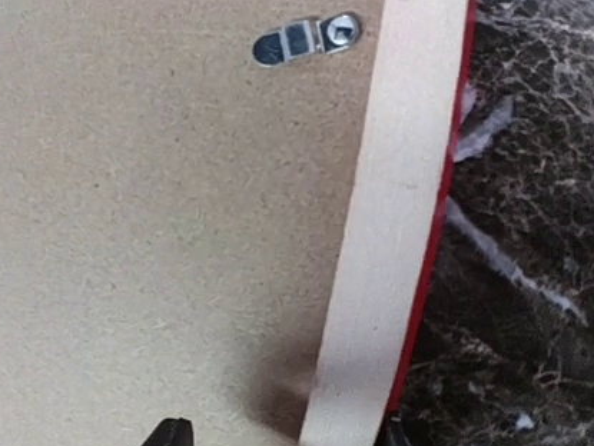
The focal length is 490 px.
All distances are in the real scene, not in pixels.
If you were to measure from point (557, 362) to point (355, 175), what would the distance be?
6.1cm

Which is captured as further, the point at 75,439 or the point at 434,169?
the point at 75,439

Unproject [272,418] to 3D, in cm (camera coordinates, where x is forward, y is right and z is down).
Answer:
(11.9, -0.6, 5.0)

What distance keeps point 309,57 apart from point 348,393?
3.10 inches

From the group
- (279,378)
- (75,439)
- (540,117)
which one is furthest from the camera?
(75,439)

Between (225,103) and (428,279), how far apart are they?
0.216 ft

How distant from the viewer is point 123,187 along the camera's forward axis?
0.134m

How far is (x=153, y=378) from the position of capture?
133 mm

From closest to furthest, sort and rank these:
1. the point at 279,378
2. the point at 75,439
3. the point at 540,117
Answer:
1. the point at 540,117
2. the point at 279,378
3. the point at 75,439

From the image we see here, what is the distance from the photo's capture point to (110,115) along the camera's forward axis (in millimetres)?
135

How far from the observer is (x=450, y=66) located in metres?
0.094

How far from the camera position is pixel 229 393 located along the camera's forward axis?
0.406ft

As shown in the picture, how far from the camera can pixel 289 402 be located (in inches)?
4.62

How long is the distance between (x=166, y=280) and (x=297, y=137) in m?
0.053

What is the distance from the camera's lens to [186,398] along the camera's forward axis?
0.129 meters

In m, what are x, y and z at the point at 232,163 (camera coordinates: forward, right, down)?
(0.121, -0.016, -0.015)

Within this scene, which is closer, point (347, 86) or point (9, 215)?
point (347, 86)

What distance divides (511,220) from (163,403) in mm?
105

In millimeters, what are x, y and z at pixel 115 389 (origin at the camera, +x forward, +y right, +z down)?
(139, -56, 52)

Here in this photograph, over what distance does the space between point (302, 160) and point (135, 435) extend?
99 mm

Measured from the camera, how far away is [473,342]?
101 millimetres

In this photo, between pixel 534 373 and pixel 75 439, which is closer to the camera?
pixel 534 373

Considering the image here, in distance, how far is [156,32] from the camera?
0.421ft
